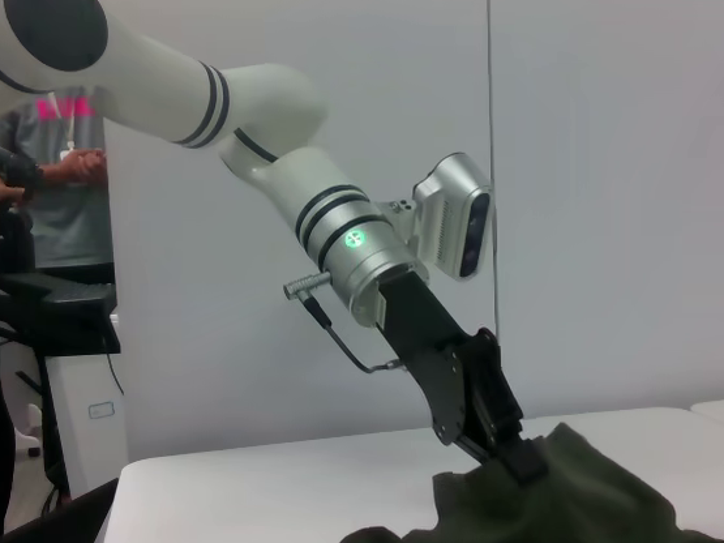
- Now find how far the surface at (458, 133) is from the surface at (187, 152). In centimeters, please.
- My estimate is 28.6 centimeters.
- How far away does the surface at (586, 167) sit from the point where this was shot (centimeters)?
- Somewhere near 87.4 centimeters.
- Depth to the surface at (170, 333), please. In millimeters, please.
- Close to 815 millimeters.
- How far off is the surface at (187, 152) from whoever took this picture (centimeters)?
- 80.1 centimeters.
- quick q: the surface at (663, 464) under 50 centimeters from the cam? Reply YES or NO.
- NO.
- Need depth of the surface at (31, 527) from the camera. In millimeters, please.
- Somewhere near 646 millimeters.
